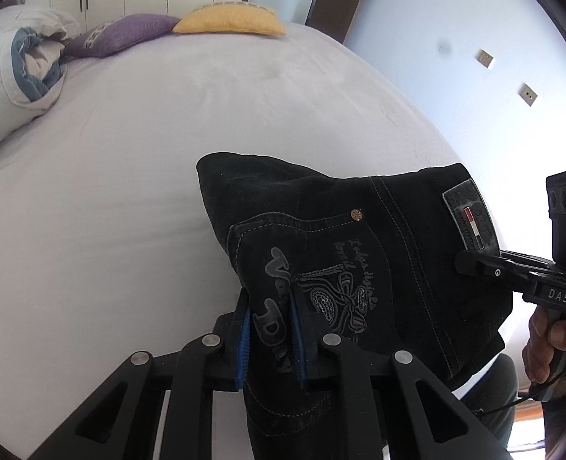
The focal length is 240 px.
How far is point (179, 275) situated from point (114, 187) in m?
0.16

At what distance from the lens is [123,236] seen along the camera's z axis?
0.732 feet

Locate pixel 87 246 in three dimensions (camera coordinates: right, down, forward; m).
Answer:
(-0.225, 0.017, 0.203)

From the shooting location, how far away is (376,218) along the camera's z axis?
178 mm

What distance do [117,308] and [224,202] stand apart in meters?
0.16

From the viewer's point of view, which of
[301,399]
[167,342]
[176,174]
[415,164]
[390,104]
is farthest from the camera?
[390,104]

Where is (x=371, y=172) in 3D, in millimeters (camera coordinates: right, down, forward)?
(149, -97, 374)

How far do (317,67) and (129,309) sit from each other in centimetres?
75.2

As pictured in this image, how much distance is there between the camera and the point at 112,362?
156mm

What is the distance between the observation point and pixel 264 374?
0.11 m

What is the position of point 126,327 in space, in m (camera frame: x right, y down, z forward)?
(-0.151, 0.094, 0.179)

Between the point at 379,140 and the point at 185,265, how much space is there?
433 millimetres

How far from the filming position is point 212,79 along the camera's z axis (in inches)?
16.87

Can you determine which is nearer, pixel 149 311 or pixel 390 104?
pixel 149 311

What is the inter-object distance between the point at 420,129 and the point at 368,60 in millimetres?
1777

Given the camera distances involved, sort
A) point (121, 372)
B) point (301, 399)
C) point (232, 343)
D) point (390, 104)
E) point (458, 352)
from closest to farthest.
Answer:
1. point (121, 372)
2. point (232, 343)
3. point (301, 399)
4. point (458, 352)
5. point (390, 104)

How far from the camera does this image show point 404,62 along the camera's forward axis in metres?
1.34

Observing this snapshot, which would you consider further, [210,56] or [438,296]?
[210,56]

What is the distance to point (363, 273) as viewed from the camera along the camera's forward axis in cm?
15.4

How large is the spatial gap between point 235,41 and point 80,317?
2.800ft

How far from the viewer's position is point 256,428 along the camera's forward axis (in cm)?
10.1

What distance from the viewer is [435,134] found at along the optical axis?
0.56 meters

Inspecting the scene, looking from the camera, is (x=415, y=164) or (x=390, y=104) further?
(x=390, y=104)
